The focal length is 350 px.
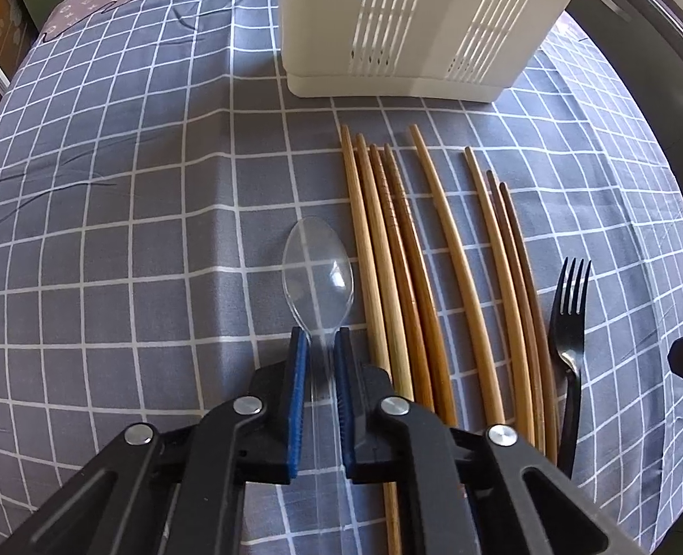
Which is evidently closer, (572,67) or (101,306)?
(101,306)

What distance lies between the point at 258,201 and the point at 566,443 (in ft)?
0.61

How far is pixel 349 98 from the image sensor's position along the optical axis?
167 millimetres

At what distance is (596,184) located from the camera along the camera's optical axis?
181 millimetres

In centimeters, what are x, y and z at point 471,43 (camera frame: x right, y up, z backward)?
(6.5, 11.1, -13.2)

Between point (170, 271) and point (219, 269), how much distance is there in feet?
0.07

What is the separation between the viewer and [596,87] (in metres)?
0.22

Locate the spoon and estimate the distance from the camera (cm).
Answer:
(319, 271), 13.9 cm

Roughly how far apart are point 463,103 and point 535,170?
5.8cm

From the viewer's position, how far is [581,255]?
0.534ft

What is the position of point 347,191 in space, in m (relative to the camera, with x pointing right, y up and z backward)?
(0.003, 0.038, -0.151)

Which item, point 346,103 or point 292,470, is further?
point 346,103

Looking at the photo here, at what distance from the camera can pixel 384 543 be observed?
0.367ft

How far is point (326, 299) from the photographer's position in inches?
5.38

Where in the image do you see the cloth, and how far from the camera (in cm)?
[107, 223], 13.1 cm

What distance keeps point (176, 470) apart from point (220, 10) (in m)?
0.26

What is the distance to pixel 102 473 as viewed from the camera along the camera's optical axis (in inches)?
2.02

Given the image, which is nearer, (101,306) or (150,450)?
(150,450)

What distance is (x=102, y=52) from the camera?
16.0cm
